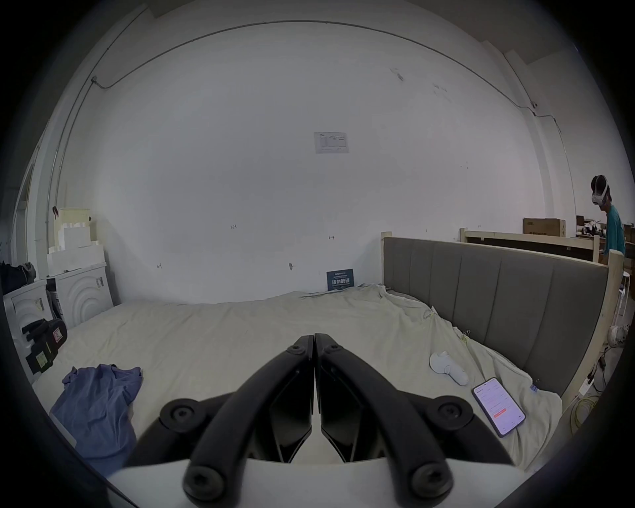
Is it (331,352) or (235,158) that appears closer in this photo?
(331,352)

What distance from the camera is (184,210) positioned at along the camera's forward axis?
3.377 feet

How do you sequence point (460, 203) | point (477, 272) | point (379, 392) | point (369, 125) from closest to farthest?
1. point (379, 392)
2. point (477, 272)
3. point (369, 125)
4. point (460, 203)

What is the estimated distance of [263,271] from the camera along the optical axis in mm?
1142

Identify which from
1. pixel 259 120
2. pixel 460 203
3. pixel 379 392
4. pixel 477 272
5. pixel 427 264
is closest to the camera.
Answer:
pixel 379 392

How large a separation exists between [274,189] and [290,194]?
104mm

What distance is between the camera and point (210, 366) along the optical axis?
0.456m

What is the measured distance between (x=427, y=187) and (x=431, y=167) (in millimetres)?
184

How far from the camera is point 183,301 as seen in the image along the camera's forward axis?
42.71 inches

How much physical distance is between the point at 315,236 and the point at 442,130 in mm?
1487

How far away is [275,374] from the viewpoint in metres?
0.065

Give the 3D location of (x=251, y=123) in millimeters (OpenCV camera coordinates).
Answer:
(-452, -887, 1017)

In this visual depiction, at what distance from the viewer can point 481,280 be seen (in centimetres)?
40.4

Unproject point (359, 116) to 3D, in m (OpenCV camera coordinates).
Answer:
(0.297, -0.994, 1.095)

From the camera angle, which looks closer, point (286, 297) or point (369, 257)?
point (286, 297)

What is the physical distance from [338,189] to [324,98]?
714 mm

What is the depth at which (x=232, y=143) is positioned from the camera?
1021mm

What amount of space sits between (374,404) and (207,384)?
0.558 metres

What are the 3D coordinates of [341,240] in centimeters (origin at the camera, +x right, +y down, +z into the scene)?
(14.6, -8.8, 118.5)

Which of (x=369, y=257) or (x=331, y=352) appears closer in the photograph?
(x=331, y=352)

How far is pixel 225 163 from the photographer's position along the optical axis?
1.035 m

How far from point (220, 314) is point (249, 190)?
2.444 ft

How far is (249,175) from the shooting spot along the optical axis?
1066 millimetres
